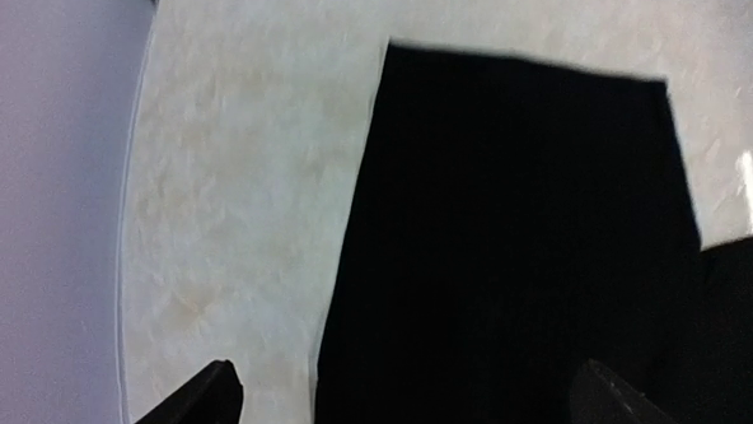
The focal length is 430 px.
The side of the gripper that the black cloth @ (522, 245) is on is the right.
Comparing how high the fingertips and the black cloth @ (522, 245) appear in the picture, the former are lower.
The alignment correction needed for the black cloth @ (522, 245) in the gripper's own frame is 0.066m to the right and 0.053m down.
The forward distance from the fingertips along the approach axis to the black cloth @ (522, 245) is 0.135m.
